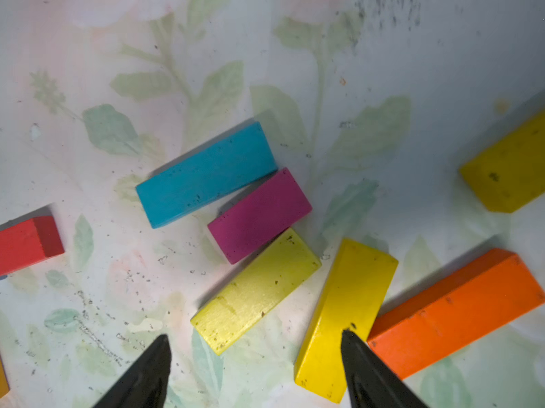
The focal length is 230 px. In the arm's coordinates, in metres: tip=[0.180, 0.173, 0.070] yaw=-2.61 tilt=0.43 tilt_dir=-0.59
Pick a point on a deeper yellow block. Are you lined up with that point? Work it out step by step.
Deeper yellow block: pixel (359, 279)
Where the gripper would land: (264, 291)
Gap right in the picture ~ 0.054 m
Gap up in the picture ~ 0.010 m
Picture right, in the arm's axes = (cos(yaw), sin(yaw)) = (cos(-2.61), sin(-2.61)) = (-0.862, -0.507)
Picture up, in the arm's axes = (-sin(yaw), cos(yaw)) = (0.507, -0.862)
Move = gap right * picture right + gap up * picture up = 0.054 * (-0.862, -0.507) + 0.010 * (0.507, -0.862) = (-0.041, -0.036) m
New position = tip + move = (0.180, 0.173) + (-0.041, -0.036) = (0.139, 0.137) m
Distance to move = sqrt((-0.041)**2 + (-0.036)**2) = 0.055 m
Lined up (within 0.02 m)? 0.055 >= 0.02, so no
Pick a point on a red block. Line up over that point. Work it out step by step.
Red block: pixel (27, 242)
Where the gripper would land: (264, 291)
Gap right in the picture ~ -0.174 m
Gap up in the picture ~ 0.021 m
Picture right, in the arm's axes = (cos(yaw), sin(yaw)) = (cos(-2.61), sin(-2.61)) = (-0.862, -0.507)
Picture up, in the arm's axes = (-sin(yaw), cos(yaw)) = (0.507, -0.862)
Move = gap right * picture right + gap up * picture up = -0.174 * (-0.862, -0.507) + 0.021 * (0.507, -0.862) = (0.161, 0.070) m
New position = tip + move = (0.180, 0.173) + (0.161, 0.070) = (0.341, 0.243) m
Distance to move = sqrt(0.161**2 + 0.070**2) = 0.176 m
Lined up already (within 0.02 m)? 0.176 >= 0.02, so no
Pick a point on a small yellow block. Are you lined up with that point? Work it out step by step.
Small yellow block: pixel (286, 262)
Where the gripper would land: (264, 291)
Gap right in the picture ~ 0.012 m
Gap up in the picture ~ 0.017 m
Picture right, in the arm's axes = (cos(yaw), sin(yaw)) = (cos(-2.61), sin(-2.61)) = (-0.862, -0.507)
Picture up, in the arm's axes = (-sin(yaw), cos(yaw)) = (0.507, -0.862)
Move = gap right * picture right + gap up * picture up = 0.012 * (-0.862, -0.507) + 0.017 * (0.507, -0.862) = (-0.002, -0.021) m
New position = tip + move = (0.180, 0.173) + (-0.002, -0.021) = (0.178, 0.152) m
Distance to move = sqrt((-0.002)**2 + (-0.021)**2) = 0.021 m
Lined up (within 0.02 m)? 0.021 >= 0.02, so no
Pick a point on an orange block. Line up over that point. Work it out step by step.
Orange block: pixel (493, 291)
Where the gripper would land: (264, 291)
Gap right in the picture ~ 0.121 m
Gap up in the picture ~ 0.009 m
Picture right, in the arm's axes = (cos(yaw), sin(yaw)) = (cos(-2.61), sin(-2.61)) = (-0.862, -0.507)
Picture up, in the arm's axes = (-sin(yaw), cos(yaw)) = (0.507, -0.862)
Move = gap right * picture right + gap up * picture up = 0.121 * (-0.862, -0.507) + 0.009 * (0.507, -0.862) = (-0.100, -0.069) m
New position = tip + move = (0.180, 0.173) + (-0.100, -0.069) = (0.080, 0.104) m
Distance to move = sqrt((-0.100)**2 + (-0.069)**2) = 0.121 m
Lined up already (within 0.02 m)? 0.121 >= 0.02, so no
